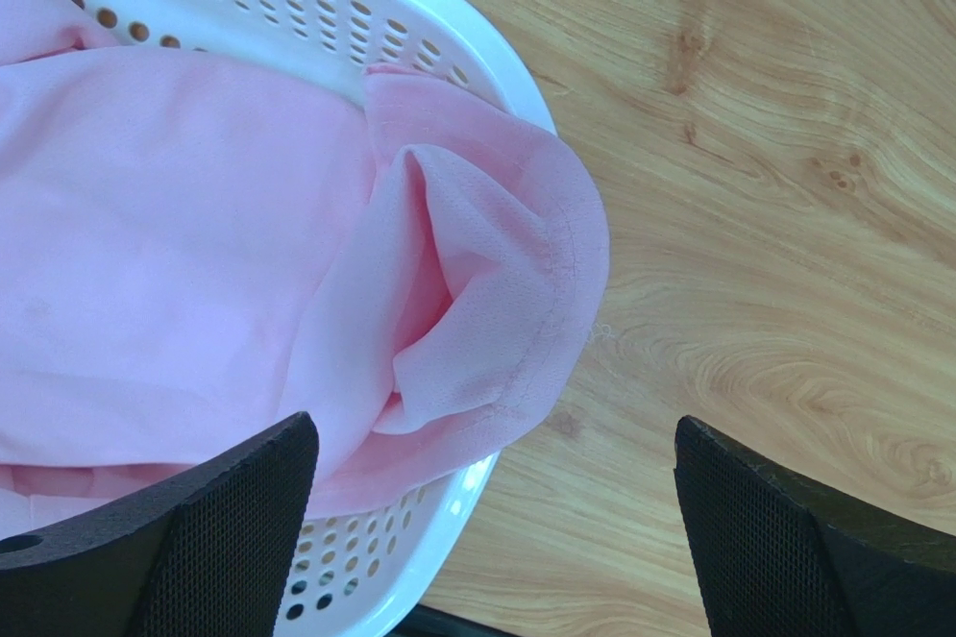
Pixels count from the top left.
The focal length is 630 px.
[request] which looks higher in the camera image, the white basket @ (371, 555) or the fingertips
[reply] the fingertips
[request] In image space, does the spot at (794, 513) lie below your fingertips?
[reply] yes
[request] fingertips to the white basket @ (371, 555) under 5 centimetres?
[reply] no
